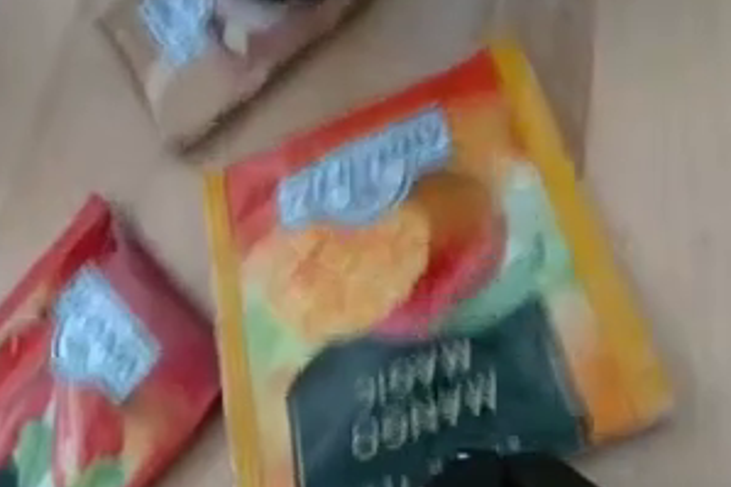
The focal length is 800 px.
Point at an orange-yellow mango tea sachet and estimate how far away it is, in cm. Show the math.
Position in the image: (419, 307)
Edge pixels: (221, 357), (602, 226)
Apparent span = sqrt((602 - 221)**2 + (357 - 226)**2) = 403 px
True span ~ 6.6 cm
Depth = focal length * true span / apparent span = 800 * 6.6 / 403 = 13.1 cm
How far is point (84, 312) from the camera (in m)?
0.153
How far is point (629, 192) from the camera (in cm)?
12.1
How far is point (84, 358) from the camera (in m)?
0.149
